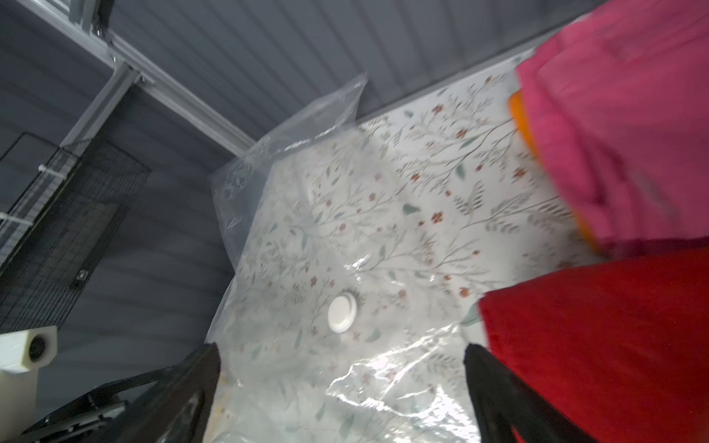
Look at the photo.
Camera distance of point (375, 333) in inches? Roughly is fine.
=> 14 inches
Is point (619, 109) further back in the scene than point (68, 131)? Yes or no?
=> no
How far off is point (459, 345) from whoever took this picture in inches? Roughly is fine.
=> 11 inches
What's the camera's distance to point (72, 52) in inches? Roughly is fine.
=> 20 inches
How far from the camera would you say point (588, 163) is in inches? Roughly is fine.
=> 9 inches
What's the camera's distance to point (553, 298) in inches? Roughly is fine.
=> 7 inches
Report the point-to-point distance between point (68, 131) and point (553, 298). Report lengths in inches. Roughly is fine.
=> 31 inches
